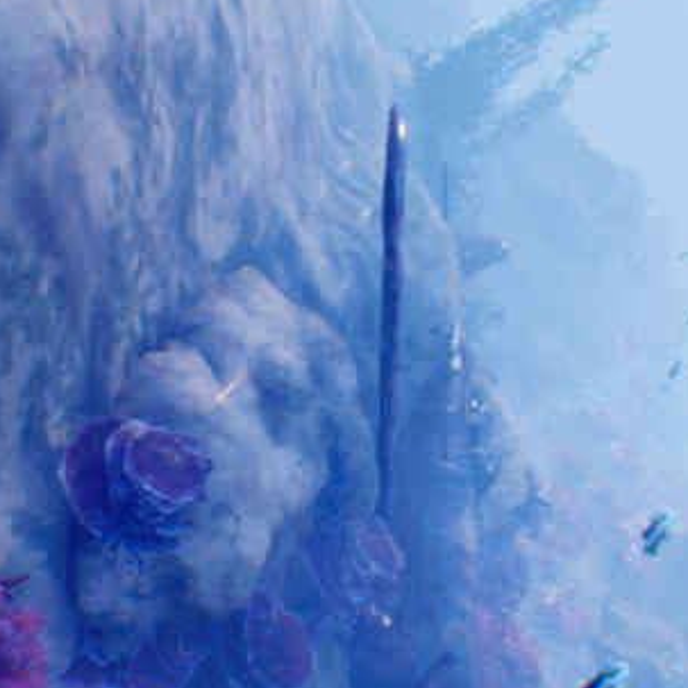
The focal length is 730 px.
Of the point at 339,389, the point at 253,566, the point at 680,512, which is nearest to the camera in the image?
the point at 253,566

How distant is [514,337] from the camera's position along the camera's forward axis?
23953 mm

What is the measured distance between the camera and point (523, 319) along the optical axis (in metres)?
24.8

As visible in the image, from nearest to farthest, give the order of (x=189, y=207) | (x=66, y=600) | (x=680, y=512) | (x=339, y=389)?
(x=66, y=600), (x=189, y=207), (x=339, y=389), (x=680, y=512)

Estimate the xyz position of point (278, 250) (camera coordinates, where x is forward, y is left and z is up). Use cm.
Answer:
(969, 87, 127)

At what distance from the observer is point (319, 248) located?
411 inches

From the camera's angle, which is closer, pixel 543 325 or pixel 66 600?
pixel 66 600

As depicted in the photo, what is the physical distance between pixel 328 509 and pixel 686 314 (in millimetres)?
41386

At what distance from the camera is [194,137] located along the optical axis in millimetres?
7044

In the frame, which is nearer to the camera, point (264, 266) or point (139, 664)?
point (139, 664)

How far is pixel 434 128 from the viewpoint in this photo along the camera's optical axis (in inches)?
731

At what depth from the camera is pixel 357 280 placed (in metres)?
11.0

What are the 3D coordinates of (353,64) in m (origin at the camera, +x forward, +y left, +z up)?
(13.46, -0.18, 5.31)

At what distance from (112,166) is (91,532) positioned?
317cm

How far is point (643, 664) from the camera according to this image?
618 inches

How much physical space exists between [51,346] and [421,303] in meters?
7.50

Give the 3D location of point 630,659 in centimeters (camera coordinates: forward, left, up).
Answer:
(1590, -616, -673)

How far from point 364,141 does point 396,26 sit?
16158mm

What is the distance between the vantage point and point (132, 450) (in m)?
6.23

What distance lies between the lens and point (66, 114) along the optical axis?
4.89 m

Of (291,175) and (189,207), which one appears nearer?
(189,207)

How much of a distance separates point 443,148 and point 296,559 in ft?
44.9

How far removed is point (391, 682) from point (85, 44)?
804 cm
